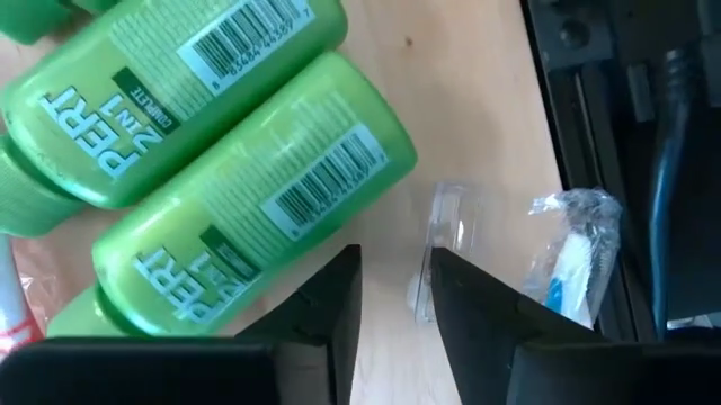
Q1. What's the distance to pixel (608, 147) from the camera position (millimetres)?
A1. around 109 mm

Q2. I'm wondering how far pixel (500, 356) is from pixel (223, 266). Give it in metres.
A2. around 0.059 m

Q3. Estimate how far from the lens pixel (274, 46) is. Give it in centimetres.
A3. around 8.4 cm

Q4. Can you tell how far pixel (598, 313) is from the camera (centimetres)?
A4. around 11.4 cm

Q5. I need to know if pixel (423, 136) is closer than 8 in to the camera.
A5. yes

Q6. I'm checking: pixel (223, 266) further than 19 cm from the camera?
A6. no

